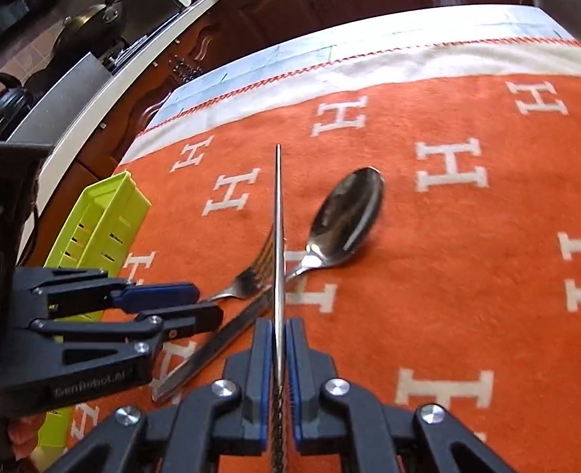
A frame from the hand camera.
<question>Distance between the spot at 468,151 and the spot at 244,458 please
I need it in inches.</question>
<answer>That's roughly 9.0 inches.</answer>
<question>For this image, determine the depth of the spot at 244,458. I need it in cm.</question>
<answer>It's 13.3 centimeters away.</answer>
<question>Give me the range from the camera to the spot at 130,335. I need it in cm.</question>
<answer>That's 12.6 centimeters.</answer>
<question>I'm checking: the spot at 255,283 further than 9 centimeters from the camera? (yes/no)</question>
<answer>yes</answer>
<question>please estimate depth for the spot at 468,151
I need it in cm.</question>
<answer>The camera is 17.6 centimeters from the spot at 468,151.</answer>
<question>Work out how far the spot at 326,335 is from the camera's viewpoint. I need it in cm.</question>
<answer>The camera is 15.6 centimeters from the spot at 326,335.</answer>
